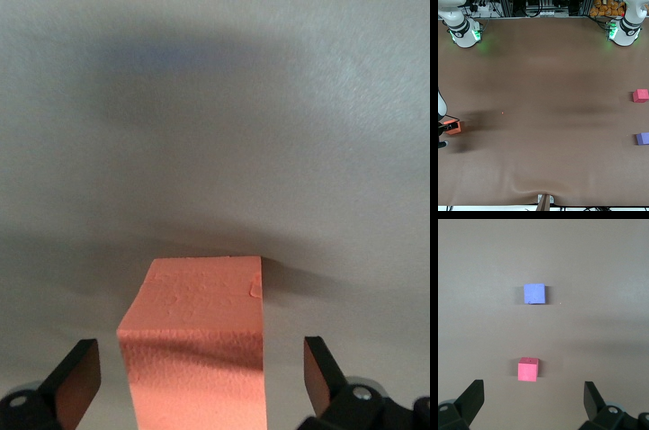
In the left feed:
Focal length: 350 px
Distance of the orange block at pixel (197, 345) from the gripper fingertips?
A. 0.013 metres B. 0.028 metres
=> B
